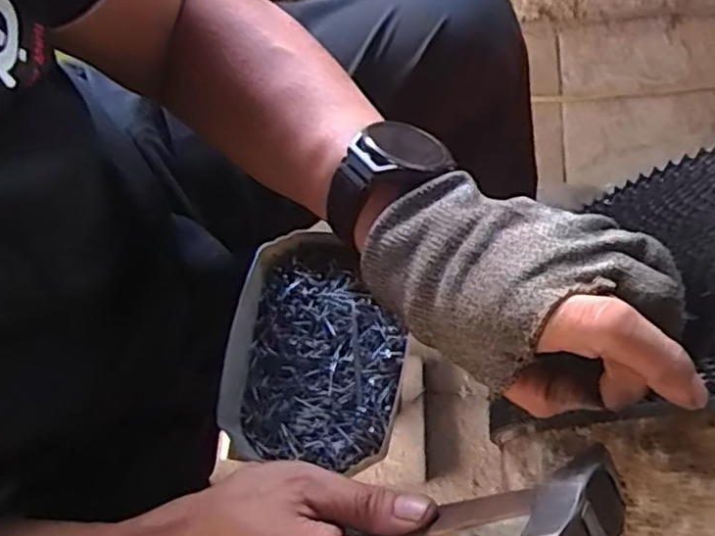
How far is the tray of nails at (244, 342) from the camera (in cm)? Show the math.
Endpoints: (259, 247), (259, 459)
True span ≈ 16.7 cm
Span in the image = 459 - 247 = 212 px
Focal length ≈ 660 px
Depth = focal length · true span / span in the image = 660 · 16.7 / 212 = 52.0 cm
